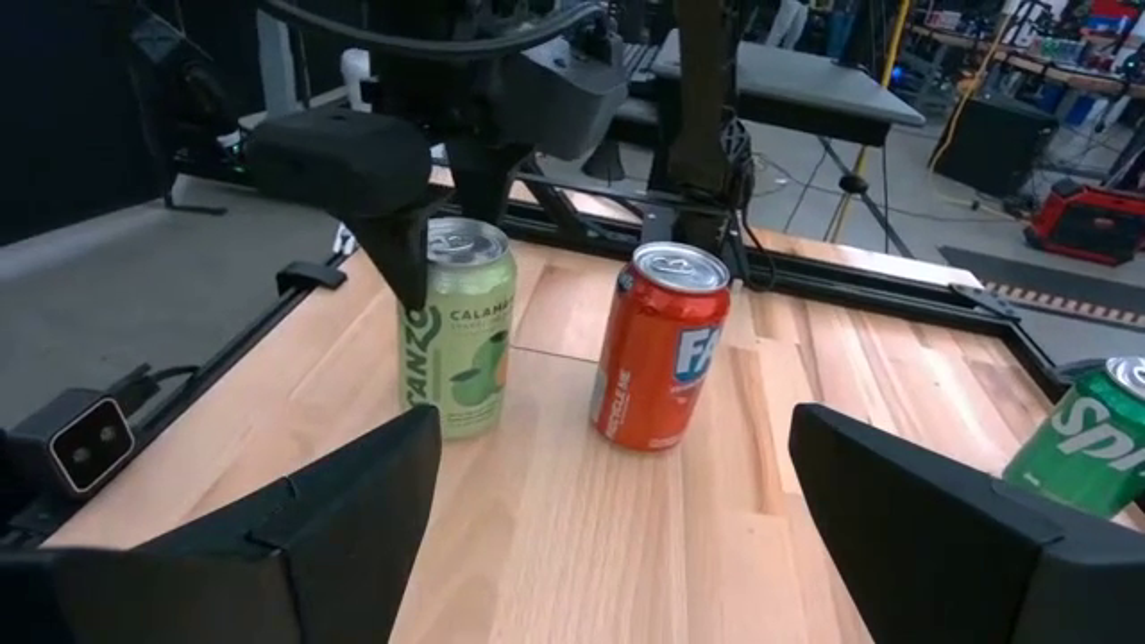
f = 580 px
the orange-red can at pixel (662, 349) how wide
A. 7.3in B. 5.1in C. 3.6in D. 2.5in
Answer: D
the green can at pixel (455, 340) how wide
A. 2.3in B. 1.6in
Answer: A
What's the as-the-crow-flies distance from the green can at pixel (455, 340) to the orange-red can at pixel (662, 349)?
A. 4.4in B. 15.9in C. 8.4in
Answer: A
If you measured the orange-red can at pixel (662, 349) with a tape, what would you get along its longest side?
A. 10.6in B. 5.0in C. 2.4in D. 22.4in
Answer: B
